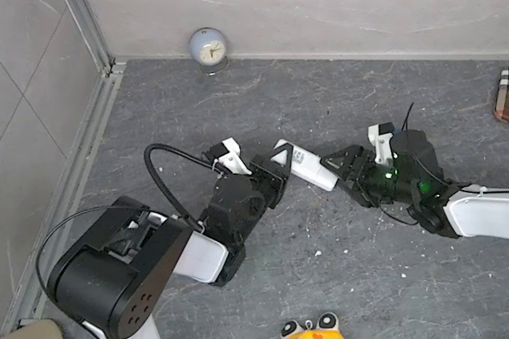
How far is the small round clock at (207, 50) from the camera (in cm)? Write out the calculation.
Actual size: about 12.2 cm
Edge pixels: (207, 25), (207, 75)
Apparent size = 75 - 25 = 50 px
Focal length: about 490 px
Distance from the camera = focal length * actual size / apparent size = 490 * 12.2 / 50 = 119.6 cm
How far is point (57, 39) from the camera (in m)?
1.04
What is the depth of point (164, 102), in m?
1.15
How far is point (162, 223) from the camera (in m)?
0.56
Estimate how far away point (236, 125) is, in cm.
109.5
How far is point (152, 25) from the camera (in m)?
1.19
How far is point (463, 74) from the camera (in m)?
1.20
